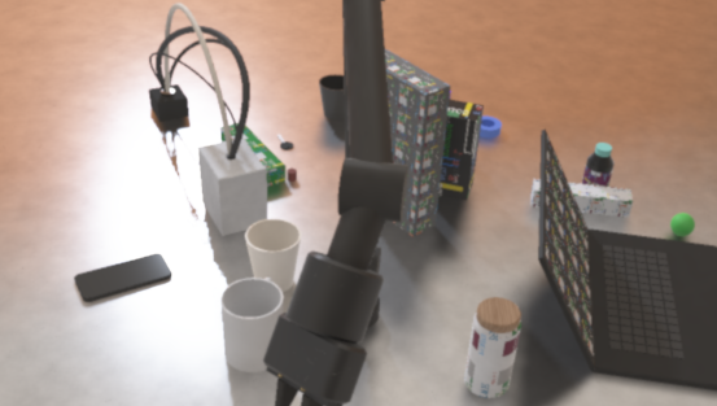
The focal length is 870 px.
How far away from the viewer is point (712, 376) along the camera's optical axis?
1.257 meters

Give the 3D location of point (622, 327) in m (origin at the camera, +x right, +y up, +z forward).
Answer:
(0.415, -0.195, 1.338)

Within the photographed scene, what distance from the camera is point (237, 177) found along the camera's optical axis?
146.0 cm

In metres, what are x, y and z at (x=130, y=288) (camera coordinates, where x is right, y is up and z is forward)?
(-0.359, -0.135, 1.388)

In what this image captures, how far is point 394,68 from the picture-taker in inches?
56.75

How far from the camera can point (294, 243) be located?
1397mm

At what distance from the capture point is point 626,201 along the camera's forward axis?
158.6 centimetres

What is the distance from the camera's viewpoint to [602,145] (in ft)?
5.289

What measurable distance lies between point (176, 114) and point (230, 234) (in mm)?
421

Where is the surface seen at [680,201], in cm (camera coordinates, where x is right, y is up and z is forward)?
(62.4, 0.3, 165.6)

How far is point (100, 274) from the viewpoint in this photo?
1409mm

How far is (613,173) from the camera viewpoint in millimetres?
1731

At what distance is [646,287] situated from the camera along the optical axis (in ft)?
4.660

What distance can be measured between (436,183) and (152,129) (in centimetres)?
63.9

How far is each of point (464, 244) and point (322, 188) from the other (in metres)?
0.302

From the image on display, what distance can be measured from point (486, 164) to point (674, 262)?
0.431 m

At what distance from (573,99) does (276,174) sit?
75.7 cm
